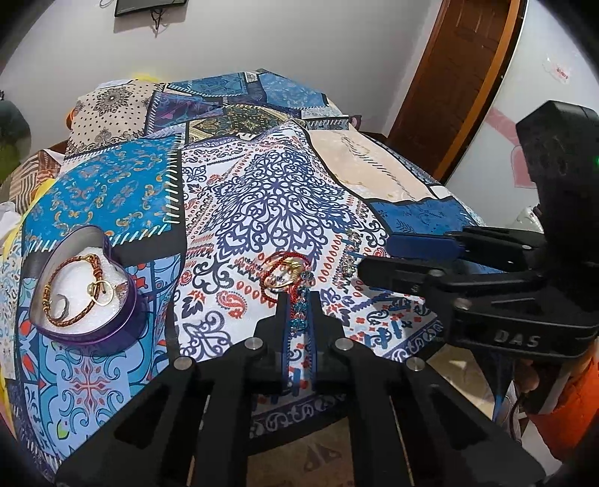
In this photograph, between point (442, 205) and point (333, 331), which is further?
point (442, 205)

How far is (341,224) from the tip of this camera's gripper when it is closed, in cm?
7.0

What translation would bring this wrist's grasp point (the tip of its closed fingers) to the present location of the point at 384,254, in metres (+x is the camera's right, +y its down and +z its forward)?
(0.064, -0.025, 0.036)

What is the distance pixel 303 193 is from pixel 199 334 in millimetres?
129

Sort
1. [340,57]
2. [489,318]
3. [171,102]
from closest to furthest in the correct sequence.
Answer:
[489,318] → [171,102] → [340,57]

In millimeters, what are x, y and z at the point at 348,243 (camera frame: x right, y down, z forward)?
(35, 1, 162)

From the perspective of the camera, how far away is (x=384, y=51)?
1.293 meters

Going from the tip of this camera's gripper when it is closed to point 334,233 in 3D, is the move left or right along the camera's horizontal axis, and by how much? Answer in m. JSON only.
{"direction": "right", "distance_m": 0.024}

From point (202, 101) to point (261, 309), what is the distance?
60.5 centimetres

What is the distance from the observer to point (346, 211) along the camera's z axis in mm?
182

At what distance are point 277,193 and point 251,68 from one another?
1429 mm

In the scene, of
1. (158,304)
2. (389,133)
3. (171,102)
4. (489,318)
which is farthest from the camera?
(389,133)

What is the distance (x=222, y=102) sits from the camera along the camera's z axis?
530 millimetres

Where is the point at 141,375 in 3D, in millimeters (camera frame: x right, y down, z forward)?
(-101, 85, 101)

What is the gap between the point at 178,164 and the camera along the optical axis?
22.8cm

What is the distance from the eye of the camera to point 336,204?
0.189 meters

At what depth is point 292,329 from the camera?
11.5cm

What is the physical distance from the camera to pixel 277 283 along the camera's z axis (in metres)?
0.132

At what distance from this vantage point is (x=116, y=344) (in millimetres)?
101

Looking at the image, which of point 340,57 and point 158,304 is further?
point 340,57

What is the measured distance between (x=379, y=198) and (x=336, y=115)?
0.462 metres

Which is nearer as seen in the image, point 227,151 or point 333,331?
point 333,331

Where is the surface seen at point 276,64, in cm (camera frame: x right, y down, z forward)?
(-15.4, -113.5, 115.6)

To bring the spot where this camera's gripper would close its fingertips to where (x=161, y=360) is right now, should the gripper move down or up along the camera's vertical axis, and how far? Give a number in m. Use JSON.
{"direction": "down", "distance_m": 0.026}

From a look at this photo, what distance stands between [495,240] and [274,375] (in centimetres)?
15.1

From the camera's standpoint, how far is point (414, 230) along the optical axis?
18.9 cm

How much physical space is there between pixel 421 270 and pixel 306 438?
0.313 feet
